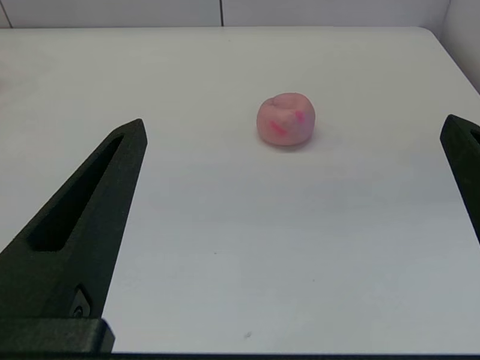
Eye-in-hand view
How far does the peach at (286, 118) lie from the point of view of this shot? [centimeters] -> 39 centimeters
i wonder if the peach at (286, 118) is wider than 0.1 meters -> no
